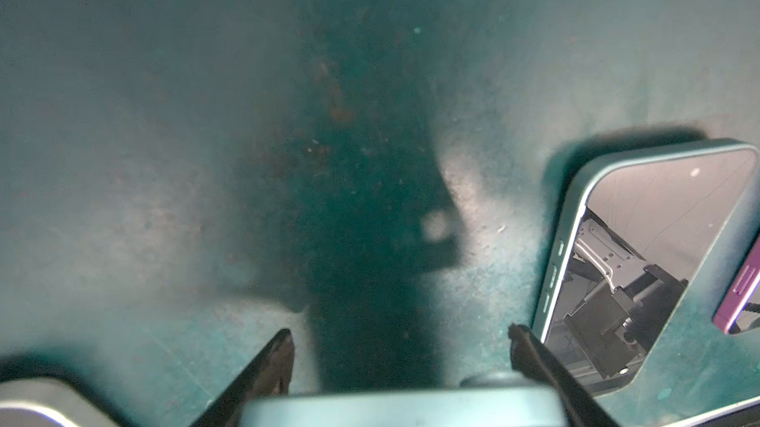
Q: distance from fingertips to the pale blue-edged phone at x=400, y=419?
A) 2.0 centimetres
B) 1.1 centimetres
C) 3.8 centimetres
D) 0.6 centimetres
A: C)
